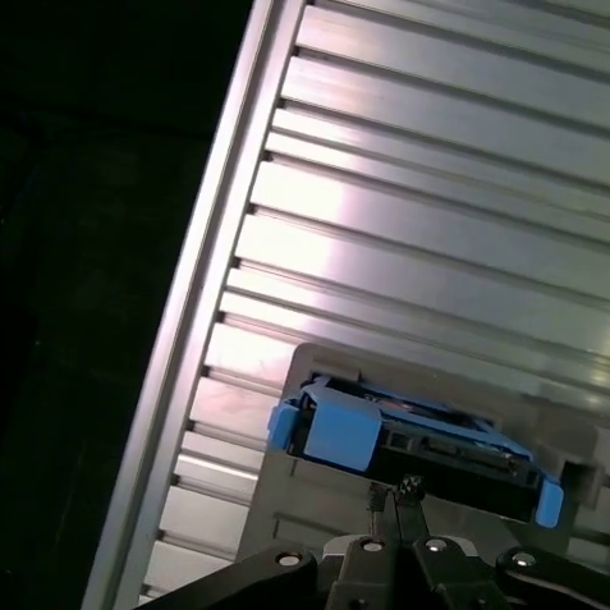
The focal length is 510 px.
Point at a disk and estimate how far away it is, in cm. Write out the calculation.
Position in the image: (455, 452)
Opposite edges: (277, 405), (563, 488)
Span in the image = √((563 - 277)² + (488 - 405)²) = 298 px
Physical span ≈ 11.3 cm
Depth = focal length · physical span / span in the image = 510 · 11.3 / 298 = 19.3 cm
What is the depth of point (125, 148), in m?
1.177
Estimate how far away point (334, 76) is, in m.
0.361
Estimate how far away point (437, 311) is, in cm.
35.6
